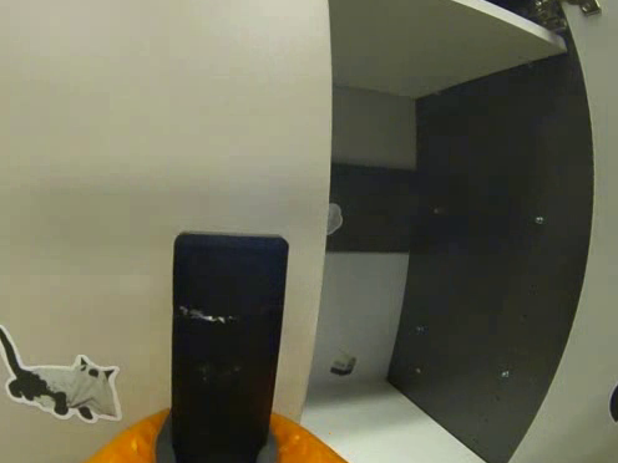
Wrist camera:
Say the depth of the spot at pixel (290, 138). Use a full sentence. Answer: From the viewpoint of this photo, the spot at pixel (290, 138) is 147 mm away.
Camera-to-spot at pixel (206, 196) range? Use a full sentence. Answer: The camera is separated from the spot at pixel (206, 196) by 139 mm.
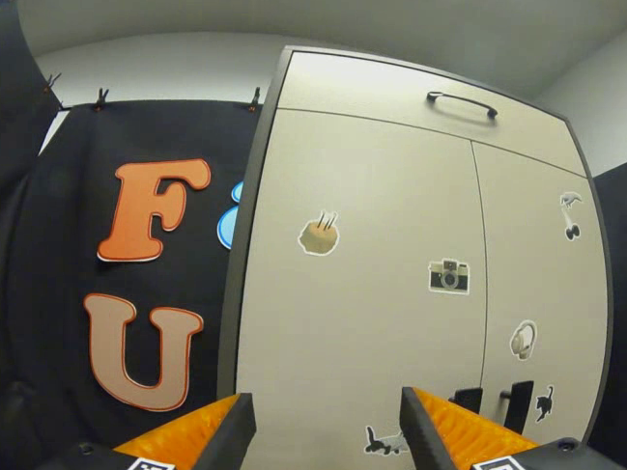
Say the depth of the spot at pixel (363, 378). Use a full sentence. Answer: From the viewpoint of this photo, the spot at pixel (363, 378) is 257 mm away.
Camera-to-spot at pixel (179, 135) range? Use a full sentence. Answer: The camera is separated from the spot at pixel (179, 135) by 783 mm.
